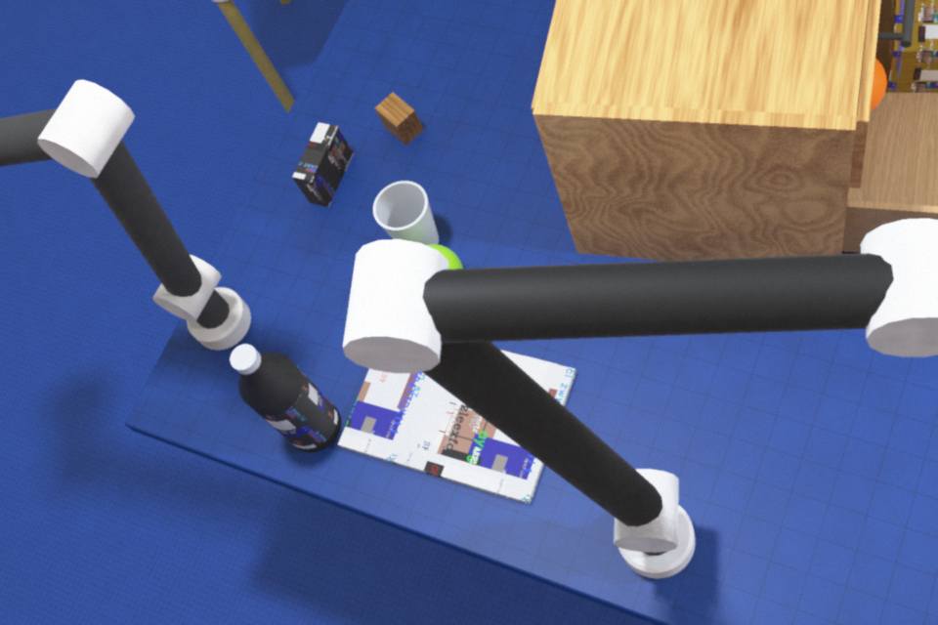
Give the depth of the cup at <404, 211> relative to the camera. (Unit: metres) Number only.

1.48

Could you tell me how far apart the cup at <404, 211> and the block at <399, 118> really are (metres)? Number only.

0.14

Is the bottle at <286, 398> nearer to the camera than the box at <322, 164>, or the other way round?

bottle

Which of the spot at pixel <472, 435> or the spot at pixel <424, 82> is the shorter distance from the camera?

spot at pixel <472, 435>

If I'm looking through this camera, how far away is the block at <399, 118> (metres)? Number only.

1.54

Is the distance from the camera to the spot at pixel <184, 303> smaller than the distance from the camera to the spot at pixel <468, 308>?

no

checking depth order, the spot at pixel <729, 58> or the spot at pixel <419, 230> nearer the camera?

spot at pixel <729, 58>

What's the z-distance of the spot at pixel <280, 256> from the camera (metres)? Number only.

1.54

